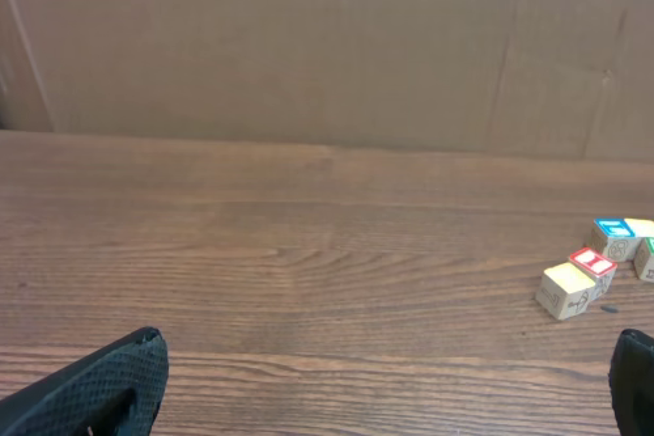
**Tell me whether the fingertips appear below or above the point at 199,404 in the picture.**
above

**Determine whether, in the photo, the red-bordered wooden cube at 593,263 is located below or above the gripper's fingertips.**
above

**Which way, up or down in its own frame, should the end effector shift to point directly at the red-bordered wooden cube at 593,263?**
down

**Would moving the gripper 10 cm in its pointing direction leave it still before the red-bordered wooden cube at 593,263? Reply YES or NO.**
YES

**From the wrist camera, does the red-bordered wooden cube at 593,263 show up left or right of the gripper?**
right

